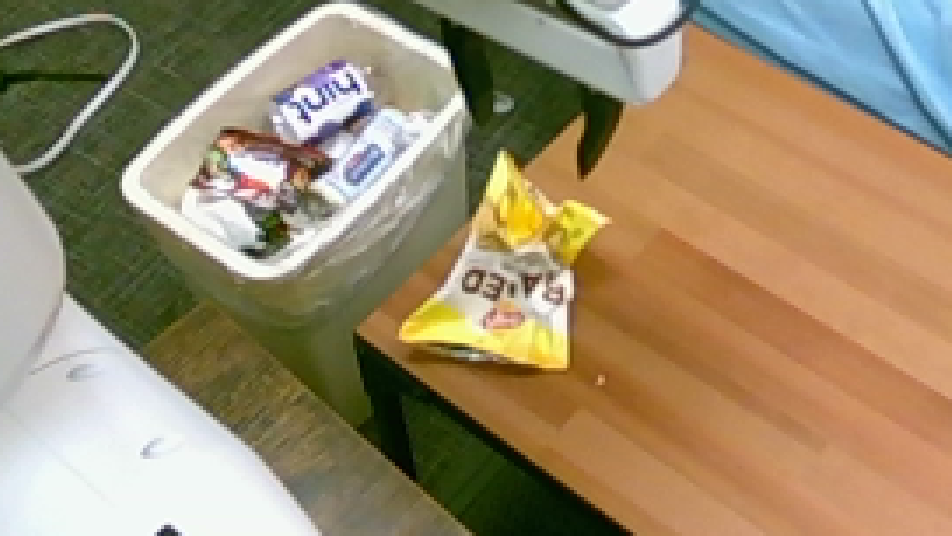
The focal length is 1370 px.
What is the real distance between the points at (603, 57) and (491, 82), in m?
0.145
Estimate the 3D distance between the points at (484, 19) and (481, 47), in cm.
4.8
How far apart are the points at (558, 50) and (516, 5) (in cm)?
3.8
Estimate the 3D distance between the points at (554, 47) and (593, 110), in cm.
5.2
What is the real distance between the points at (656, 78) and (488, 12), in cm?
11.9
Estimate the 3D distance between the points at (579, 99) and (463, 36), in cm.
9.5
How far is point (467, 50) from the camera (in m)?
0.905
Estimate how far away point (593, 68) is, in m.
0.820
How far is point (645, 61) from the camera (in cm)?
79.3
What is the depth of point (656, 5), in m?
0.788
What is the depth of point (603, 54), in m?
0.807
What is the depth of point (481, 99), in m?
0.931
